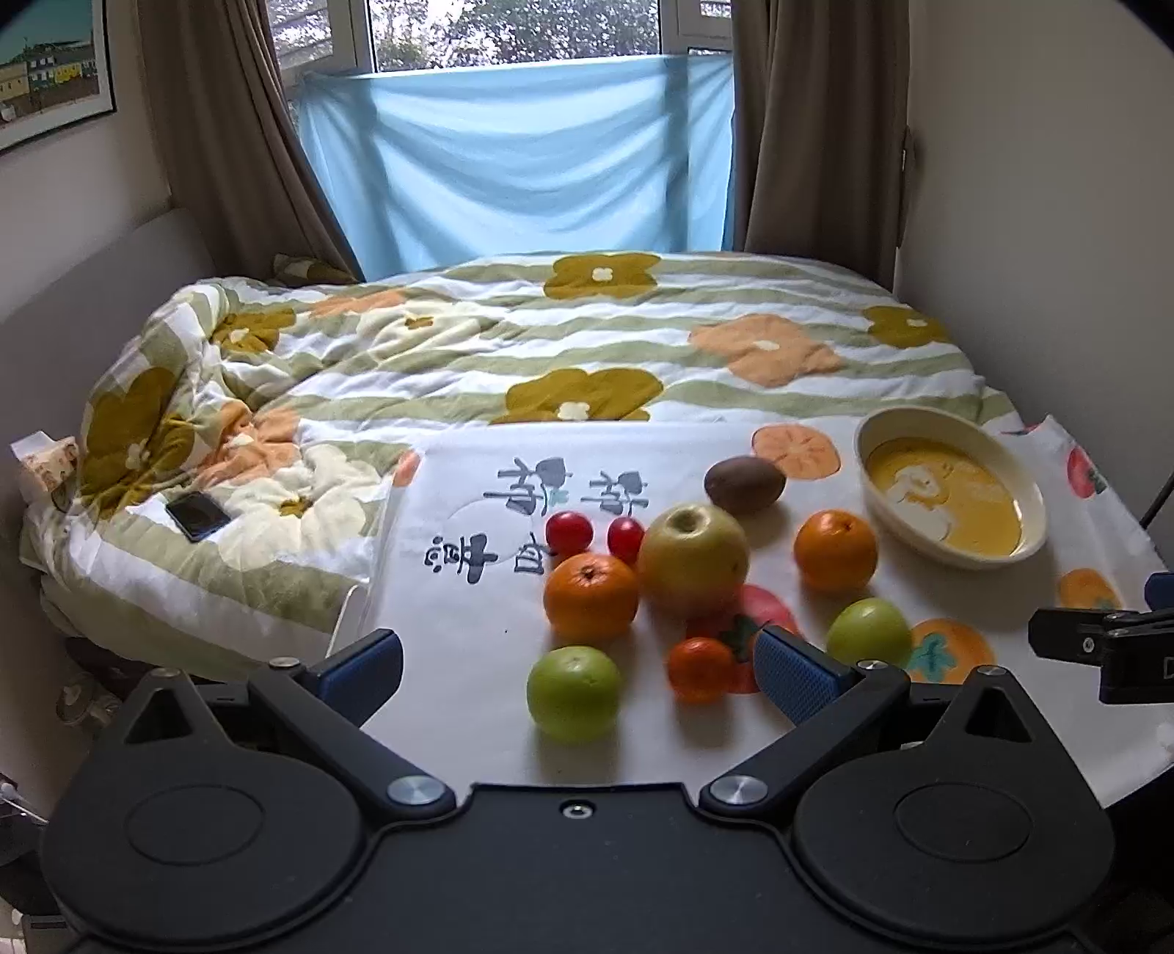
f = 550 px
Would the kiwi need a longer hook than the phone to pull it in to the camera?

no

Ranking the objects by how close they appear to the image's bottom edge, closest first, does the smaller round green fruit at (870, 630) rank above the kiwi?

yes

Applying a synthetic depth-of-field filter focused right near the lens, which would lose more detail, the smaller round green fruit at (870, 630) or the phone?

the phone

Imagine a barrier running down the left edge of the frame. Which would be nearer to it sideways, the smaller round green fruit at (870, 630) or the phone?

the phone

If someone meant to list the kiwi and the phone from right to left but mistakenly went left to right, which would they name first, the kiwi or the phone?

the phone

